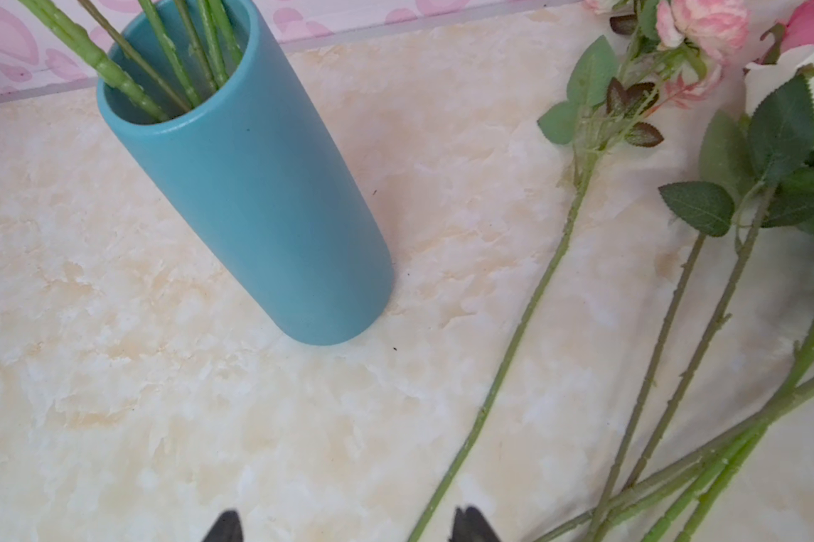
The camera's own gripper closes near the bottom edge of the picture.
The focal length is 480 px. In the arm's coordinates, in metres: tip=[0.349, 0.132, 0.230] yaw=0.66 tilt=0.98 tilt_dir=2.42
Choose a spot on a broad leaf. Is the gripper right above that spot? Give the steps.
Broad leaf: at (782, 133)
Going straight down, the gripper lands at: (439, 532)
Offset right in the picture ≈ 0.221 m
Offset up in the picture ≈ 0.190 m
Picture right, in the arm's axes = (cos(yaw), sin(yaw)) = (cos(0.66), sin(0.66)) = (0.790, 0.613)
Picture up, in the arm's axes = (-sin(yaw), cos(yaw)) = (-0.613, 0.790)
Move = offset right × picture right + offset up × picture up = 0.221 × (0.790, 0.613) + 0.190 × (-0.613, 0.790) = (0.058, 0.286) m
Target = tip + move = (0.349, 0.132) + (0.058, 0.286) = (0.407, 0.418) m
Length of the move = √(0.058² + 0.286²) = 0.292 m
Lined up (within 0.02 m)? 0.292 ≥ 0.02, so no
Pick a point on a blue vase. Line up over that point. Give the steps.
Blue vase: at (246, 165)
Going straight down, the gripper lands at: (439, 532)
Offset right in the picture ≈ -0.046 m
Offset up in the picture ≈ 0.120 m
Picture right, in the arm's axes = (cos(yaw), sin(yaw)) = (cos(0.66), sin(0.66)) = (0.790, 0.613)
Picture up, in the arm's axes = (-sin(yaw), cos(yaw)) = (-0.613, 0.790)
Move = offset right × picture right + offset up × picture up = -0.046 × (0.790, 0.613) + 0.120 × (-0.613, 0.790) = (-0.110, 0.067) m
Target = tip + move = (0.349, 0.132) + (-0.110, 0.067) = (0.239, 0.199) m
Length of the move = √((-0.110)² + 0.067²) = 0.129 m
Lined up before moving (within 0.02 m)? 0.129 ≥ 0.02, so no
